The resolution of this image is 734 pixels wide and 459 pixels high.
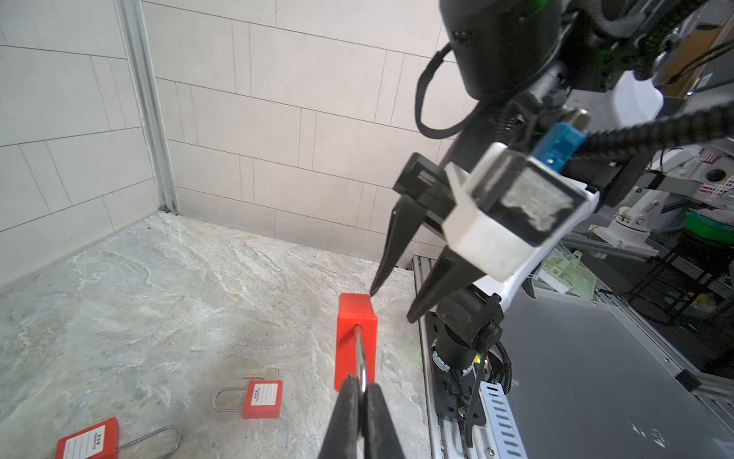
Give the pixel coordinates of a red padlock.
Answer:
[354, 341]

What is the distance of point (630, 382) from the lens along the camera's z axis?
483mm

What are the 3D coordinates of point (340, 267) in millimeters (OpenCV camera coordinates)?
(-33, 57, 635)

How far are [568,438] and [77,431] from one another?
25.45 inches

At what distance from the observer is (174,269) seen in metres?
0.538

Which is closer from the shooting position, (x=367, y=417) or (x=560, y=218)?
(x=367, y=417)

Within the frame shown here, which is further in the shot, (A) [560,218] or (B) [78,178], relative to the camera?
(B) [78,178]

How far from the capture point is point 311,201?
0.709 meters

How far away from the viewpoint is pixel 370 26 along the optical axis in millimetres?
521

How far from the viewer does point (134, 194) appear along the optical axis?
66.0cm

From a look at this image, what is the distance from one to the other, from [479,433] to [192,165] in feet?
2.768

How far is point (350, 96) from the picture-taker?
1.909 ft

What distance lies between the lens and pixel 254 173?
69.4cm

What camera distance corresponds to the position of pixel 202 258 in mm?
580

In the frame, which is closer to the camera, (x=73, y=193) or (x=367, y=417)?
(x=367, y=417)

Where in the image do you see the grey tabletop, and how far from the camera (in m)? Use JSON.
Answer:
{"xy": [179, 318], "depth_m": 0.443}

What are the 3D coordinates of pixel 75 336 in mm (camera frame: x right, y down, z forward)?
(-421, 130, 386)

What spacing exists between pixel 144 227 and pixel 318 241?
17.13 inches

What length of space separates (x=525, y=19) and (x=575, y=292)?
0.812 metres
